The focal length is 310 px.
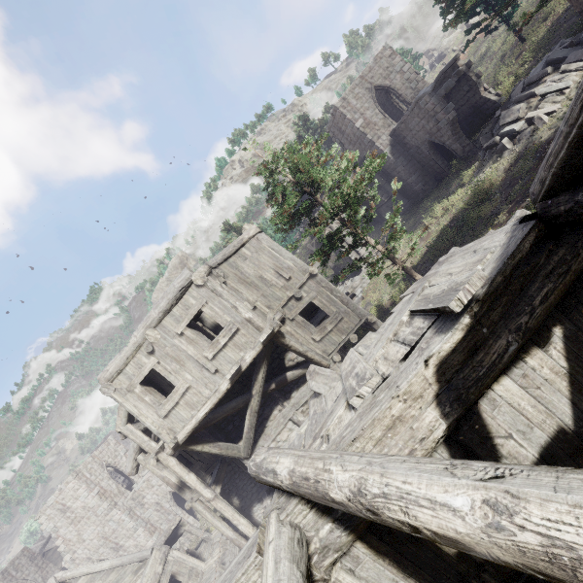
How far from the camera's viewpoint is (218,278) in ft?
34.7

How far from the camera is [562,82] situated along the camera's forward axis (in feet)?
42.6

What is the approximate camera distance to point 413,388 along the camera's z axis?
10.9 ft

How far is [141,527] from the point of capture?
2382cm

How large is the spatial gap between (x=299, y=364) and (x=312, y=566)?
27.8 feet

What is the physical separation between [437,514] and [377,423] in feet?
5.75

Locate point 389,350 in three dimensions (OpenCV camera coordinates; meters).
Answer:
(1.37, 0.83, 4.33)

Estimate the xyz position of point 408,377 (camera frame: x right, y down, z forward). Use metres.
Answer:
(1.26, 0.93, 3.32)

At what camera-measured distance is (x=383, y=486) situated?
1959 mm

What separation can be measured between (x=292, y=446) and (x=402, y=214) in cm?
2501

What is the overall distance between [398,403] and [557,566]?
218cm

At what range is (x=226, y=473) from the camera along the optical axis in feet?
55.4

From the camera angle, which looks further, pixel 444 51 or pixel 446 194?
pixel 444 51

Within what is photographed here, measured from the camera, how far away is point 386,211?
2790 cm

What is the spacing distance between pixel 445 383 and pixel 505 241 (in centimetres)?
178

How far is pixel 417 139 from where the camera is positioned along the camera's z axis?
856 inches

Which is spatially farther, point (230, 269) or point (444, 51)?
point (444, 51)

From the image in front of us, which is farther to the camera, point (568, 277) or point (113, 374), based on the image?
point (113, 374)

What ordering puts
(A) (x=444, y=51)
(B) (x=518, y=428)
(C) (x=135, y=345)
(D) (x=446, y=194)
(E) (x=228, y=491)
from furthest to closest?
(A) (x=444, y=51) → (D) (x=446, y=194) → (E) (x=228, y=491) → (C) (x=135, y=345) → (B) (x=518, y=428)

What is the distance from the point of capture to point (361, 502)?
2113 millimetres

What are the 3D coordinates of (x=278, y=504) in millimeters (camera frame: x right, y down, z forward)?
(-153, 2472, 3543)

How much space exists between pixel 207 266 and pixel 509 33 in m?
32.4

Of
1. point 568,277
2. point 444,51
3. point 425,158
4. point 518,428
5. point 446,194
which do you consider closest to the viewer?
point 568,277
